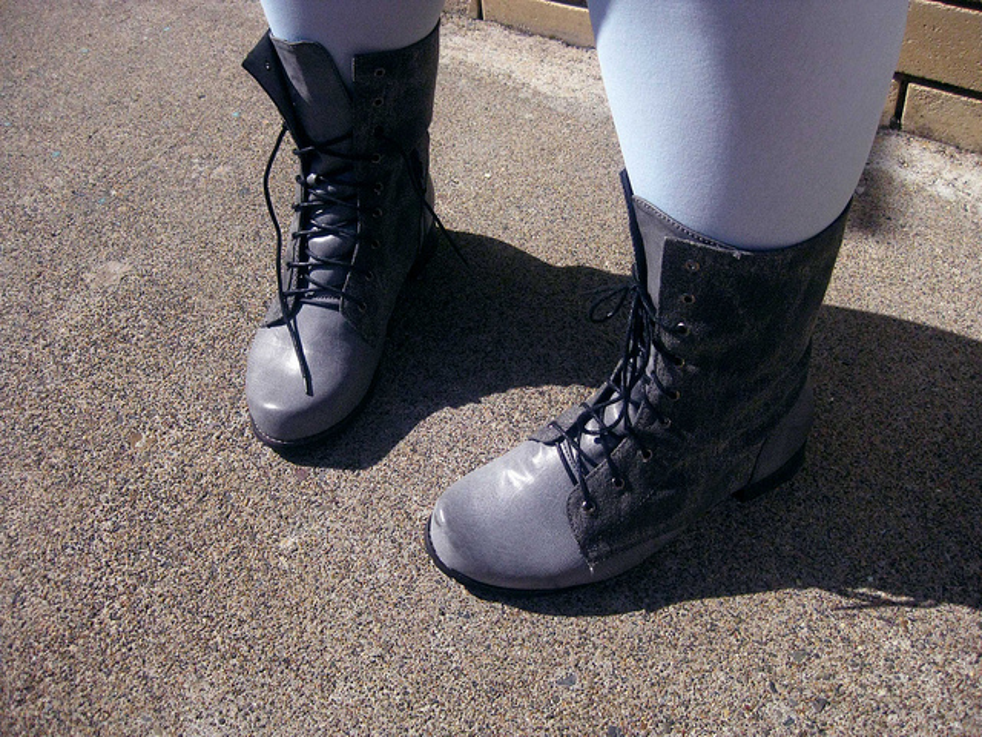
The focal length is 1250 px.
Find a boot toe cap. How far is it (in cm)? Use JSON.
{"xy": [510, 524], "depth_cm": 80.2}
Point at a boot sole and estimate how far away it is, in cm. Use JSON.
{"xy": [504, 590], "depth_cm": 80.7}
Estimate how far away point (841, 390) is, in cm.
93.0
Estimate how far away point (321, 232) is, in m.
0.909
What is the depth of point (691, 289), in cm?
71.1
